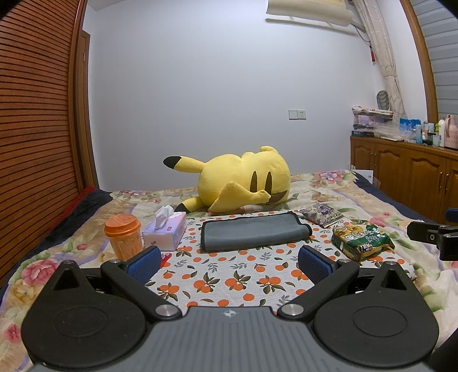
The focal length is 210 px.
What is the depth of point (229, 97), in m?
1.694
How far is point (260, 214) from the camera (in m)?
0.742
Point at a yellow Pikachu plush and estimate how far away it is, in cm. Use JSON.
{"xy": [243, 180], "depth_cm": 81.3}
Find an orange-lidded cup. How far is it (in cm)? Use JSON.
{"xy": [123, 237], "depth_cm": 37.4}
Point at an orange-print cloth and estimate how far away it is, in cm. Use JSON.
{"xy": [229, 274], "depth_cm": 43.0}
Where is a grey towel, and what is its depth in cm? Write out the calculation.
Position in the image: (253, 232)
Opposite edges: (200, 238), (309, 225)
Size in the image = √((309 - 200)² + (238 - 225)²) = 110 px
Physical size ≈ 29.7 cm
Distance = focal length · physical size / size in the image = 210 · 29.7 / 110 = 56.7 cm
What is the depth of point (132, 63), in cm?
151.4
